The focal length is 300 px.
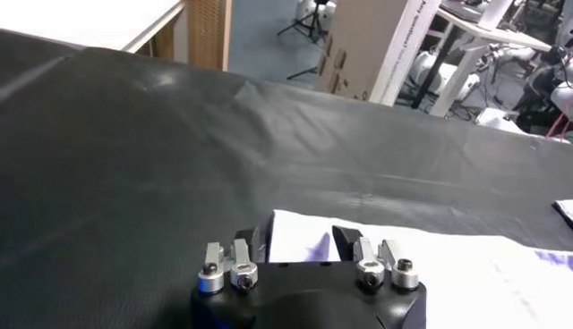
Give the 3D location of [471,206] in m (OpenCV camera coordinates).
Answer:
(0.197, 0.045, 0.312)

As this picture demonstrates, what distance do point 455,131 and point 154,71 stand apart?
431 millimetres

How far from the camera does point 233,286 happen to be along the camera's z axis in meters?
0.15

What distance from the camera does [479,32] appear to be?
3.493 feet

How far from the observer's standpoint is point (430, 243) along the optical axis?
26.0 centimetres

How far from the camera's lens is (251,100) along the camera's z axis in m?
0.38

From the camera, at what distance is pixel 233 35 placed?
9.172 ft

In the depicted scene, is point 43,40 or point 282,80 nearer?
point 43,40

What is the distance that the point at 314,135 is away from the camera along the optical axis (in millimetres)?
349

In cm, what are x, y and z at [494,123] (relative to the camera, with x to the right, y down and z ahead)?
(130.4, -25.8, 182.7)

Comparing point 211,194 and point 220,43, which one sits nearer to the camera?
point 211,194

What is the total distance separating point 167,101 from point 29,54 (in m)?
0.18

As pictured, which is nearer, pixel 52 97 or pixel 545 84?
pixel 52 97

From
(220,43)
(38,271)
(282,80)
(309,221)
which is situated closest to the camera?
(38,271)

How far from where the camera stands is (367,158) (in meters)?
0.34

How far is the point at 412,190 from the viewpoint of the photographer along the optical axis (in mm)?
311

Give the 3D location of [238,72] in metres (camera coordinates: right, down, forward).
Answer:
(-0.370, -0.704, 2.246)

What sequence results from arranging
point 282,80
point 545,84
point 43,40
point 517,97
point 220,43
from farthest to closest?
point 517,97 > point 282,80 > point 545,84 > point 220,43 > point 43,40

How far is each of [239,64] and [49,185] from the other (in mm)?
2283

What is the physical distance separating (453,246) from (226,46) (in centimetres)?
81.1

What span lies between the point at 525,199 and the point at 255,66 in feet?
7.47

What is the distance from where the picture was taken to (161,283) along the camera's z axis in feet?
0.62

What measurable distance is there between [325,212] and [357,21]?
1.21 m
